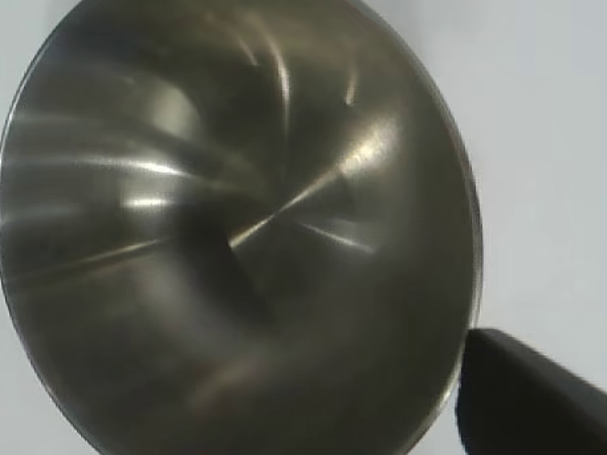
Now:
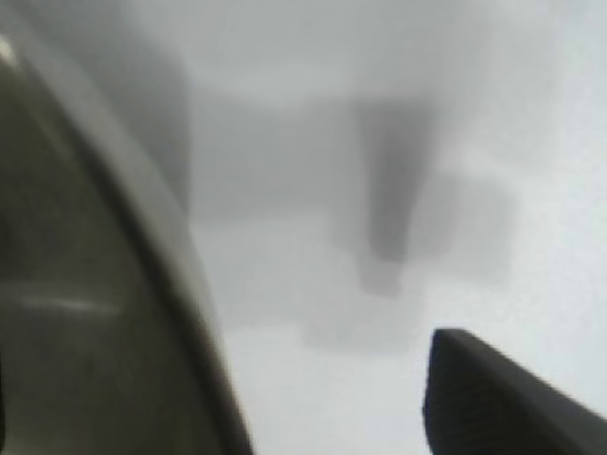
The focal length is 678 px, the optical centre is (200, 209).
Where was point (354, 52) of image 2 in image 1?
[509, 80]
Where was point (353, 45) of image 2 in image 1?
[508, 77]
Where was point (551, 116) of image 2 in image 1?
out of view
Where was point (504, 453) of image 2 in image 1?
on the gripper
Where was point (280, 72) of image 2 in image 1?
[468, 97]
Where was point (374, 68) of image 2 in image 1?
[522, 86]
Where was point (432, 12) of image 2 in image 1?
[551, 53]
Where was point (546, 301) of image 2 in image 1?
out of view
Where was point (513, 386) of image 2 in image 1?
on the gripper
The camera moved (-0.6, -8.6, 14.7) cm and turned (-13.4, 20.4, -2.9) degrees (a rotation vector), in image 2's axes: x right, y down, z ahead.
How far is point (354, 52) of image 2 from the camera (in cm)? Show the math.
Same point in image 1: (509, 80)
Lens distortion: small
Without the rotation = (509, 80) rotated by (13.4, -20.4, 2.9) degrees = (269, -66)
Disparity in y = -66 - 52 = -118 px
Pixels from centre = -66 - 209 = -275 px
Depth = (focal length * move down - pixels from centre * move ahead) / disparity = (678 * (-8.6) - (-275) * 14.7) / (-118) = (-5830.8 - (-4042.5)) / (-118) = -1788.3 / (-118) = 15.2 cm
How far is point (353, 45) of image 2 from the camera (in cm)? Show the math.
Same point in image 1: (508, 77)
Lens distortion: small
Without the rotation = (508, 77) rotated by (13.4, -20.4, 2.9) degrees = (268, -69)
Disparity in y = -69 - 45 = -114 px
Pixels from centre = -69 - 209 = -278 px
Depth = (focal length * move down - pixels from centre * move ahead) / disparity = (678 * (-8.6) - (-278) * 14.7) / (-114) = (-5830.8 - (-4086.6)) / (-114) = -1744.2 / (-114) = 15.3 cm
